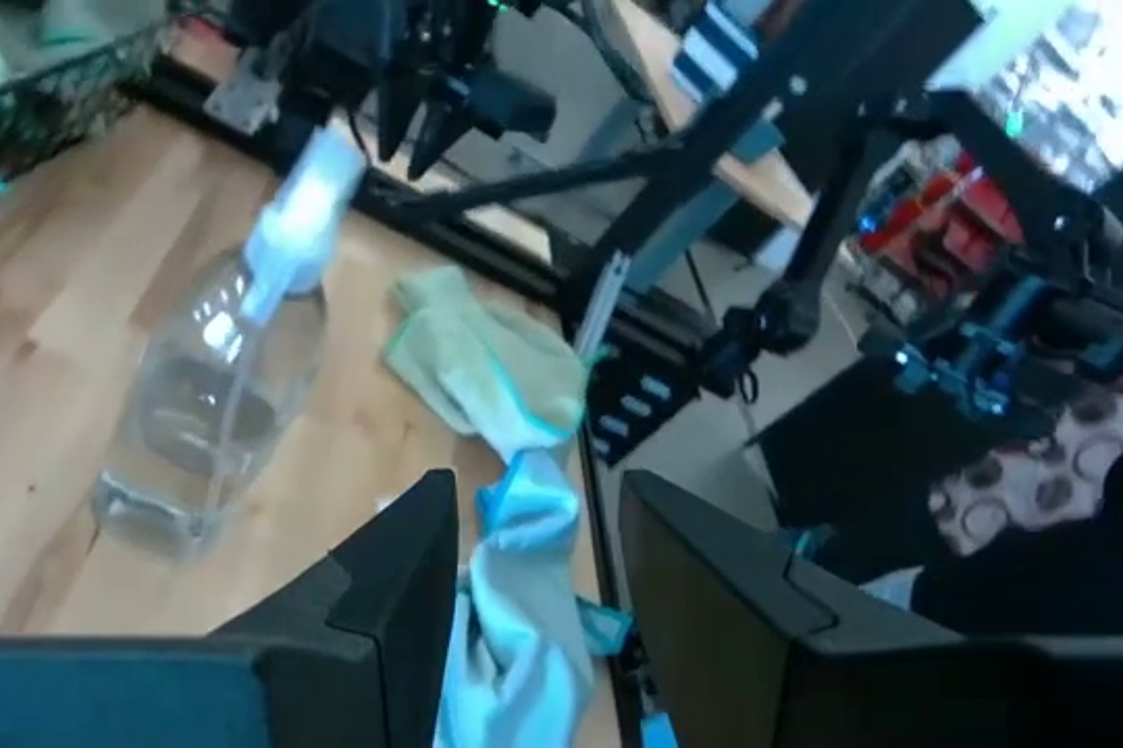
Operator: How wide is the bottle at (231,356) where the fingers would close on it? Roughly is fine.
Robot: Just about 7 cm.
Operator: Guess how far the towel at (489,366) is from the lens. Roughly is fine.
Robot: About 57 cm from the camera.
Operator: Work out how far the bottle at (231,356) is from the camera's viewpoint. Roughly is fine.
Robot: I'd estimate 28 cm.
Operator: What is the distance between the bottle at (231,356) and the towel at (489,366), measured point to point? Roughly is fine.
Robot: Straight line: 31 cm.
